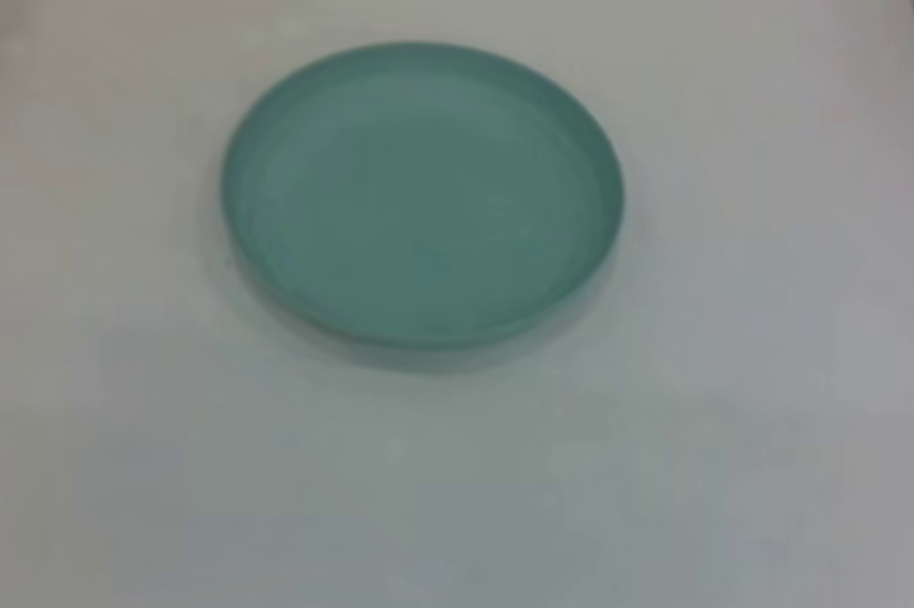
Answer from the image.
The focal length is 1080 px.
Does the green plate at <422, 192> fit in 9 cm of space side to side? nope
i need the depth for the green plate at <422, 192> approx. 0.561 m
